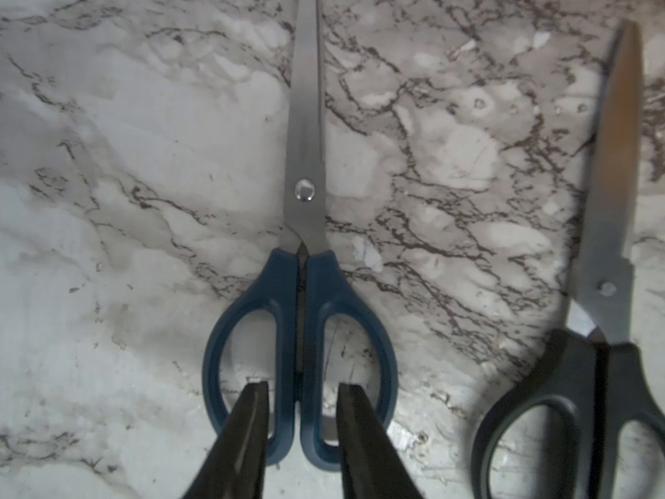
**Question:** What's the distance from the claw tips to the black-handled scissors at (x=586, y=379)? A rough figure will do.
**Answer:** 4 inches.

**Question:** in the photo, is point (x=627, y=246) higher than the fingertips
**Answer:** Yes.

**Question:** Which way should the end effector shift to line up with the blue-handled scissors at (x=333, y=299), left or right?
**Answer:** Right.

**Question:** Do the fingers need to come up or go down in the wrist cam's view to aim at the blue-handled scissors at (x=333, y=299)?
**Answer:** Up.

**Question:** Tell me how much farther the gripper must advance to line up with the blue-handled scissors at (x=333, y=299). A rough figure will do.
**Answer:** 1 inch.

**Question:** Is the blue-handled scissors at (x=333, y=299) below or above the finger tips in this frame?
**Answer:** In the frame, the blue-handled scissors at (x=333, y=299) is above the finger tips.

